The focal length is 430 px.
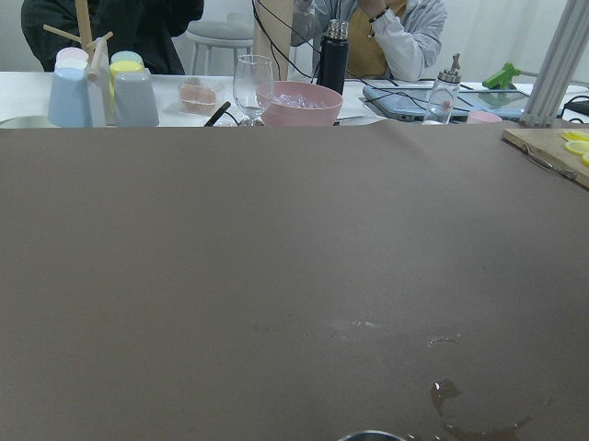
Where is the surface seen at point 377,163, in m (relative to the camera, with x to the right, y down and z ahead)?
(0.128, -0.091, 0.661)

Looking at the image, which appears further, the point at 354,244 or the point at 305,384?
the point at 354,244

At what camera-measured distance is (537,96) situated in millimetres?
858

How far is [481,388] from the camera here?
332mm

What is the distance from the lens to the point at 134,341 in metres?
0.33

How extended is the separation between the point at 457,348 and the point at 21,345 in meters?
0.35

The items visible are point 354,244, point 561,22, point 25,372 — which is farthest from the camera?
point 561,22

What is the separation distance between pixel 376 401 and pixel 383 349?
51 mm

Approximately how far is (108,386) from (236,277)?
14.7 cm

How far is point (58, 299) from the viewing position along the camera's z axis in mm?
362

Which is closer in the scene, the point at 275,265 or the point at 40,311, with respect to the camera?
the point at 40,311

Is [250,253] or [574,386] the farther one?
[250,253]

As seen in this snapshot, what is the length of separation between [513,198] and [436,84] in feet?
1.59

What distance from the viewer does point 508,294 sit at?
0.43 m

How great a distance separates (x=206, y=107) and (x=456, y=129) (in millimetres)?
569

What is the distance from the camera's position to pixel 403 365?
0.34 m

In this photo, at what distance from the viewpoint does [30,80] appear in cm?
112.1

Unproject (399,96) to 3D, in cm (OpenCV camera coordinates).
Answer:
(30.8, -37.3, 125.7)

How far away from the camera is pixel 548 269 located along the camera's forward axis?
47.5 centimetres

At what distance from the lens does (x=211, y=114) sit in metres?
1.03

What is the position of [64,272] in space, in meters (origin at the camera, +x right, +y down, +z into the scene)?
(-0.210, 0.045, 0.391)

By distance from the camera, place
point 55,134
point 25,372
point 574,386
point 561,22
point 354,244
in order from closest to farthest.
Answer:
point 25,372 < point 574,386 < point 354,244 < point 55,134 < point 561,22

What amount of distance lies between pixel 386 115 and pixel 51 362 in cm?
104.2
